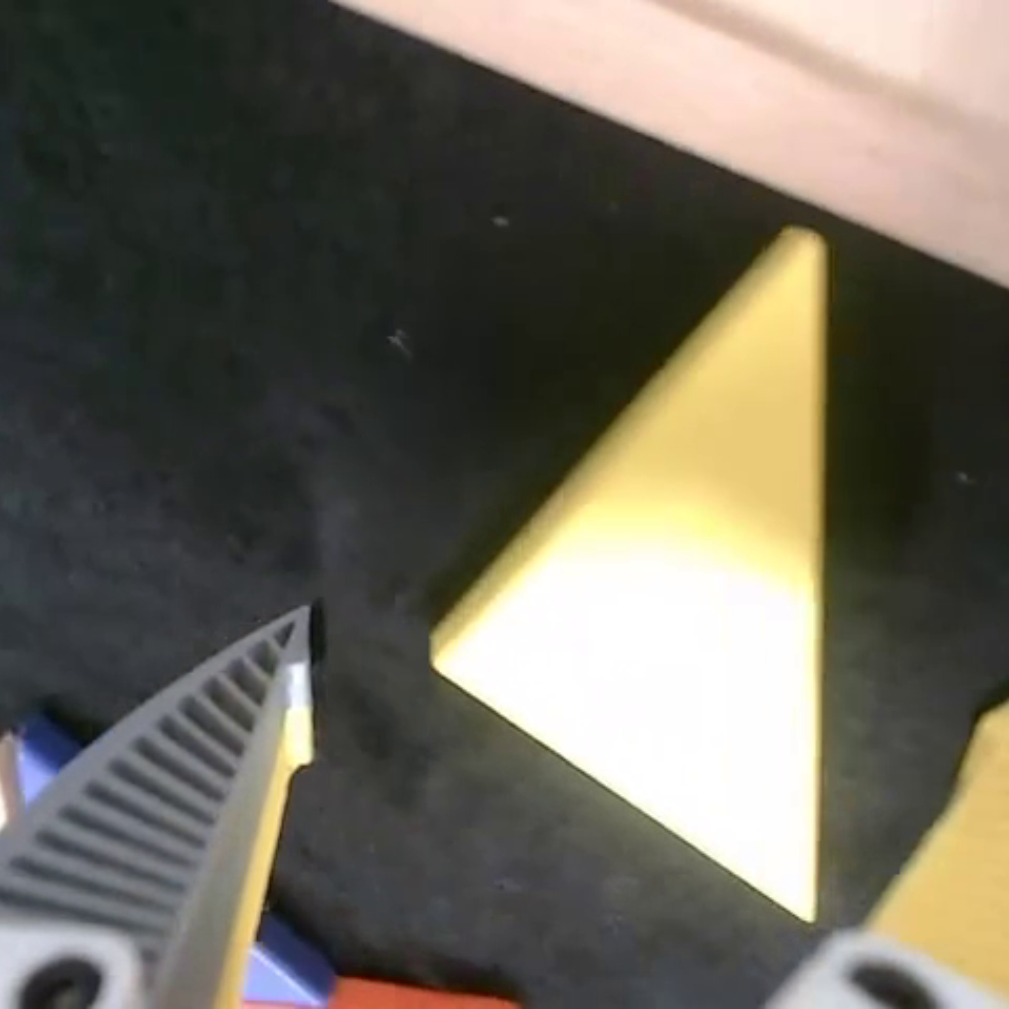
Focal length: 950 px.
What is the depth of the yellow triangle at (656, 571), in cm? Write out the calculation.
True span ~ 4.1 cm
Opposite edges: (487, 569), (821, 574)
Span in the image = sqrt((821 - 487)**2 + (574 - 569)**2) = 334 px
Depth = focal length * true span / span in the image = 950 * 4.1 / 334 = 11.7 cm
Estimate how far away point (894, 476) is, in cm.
11.6
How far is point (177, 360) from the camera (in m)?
0.117
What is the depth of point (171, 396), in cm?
11.9
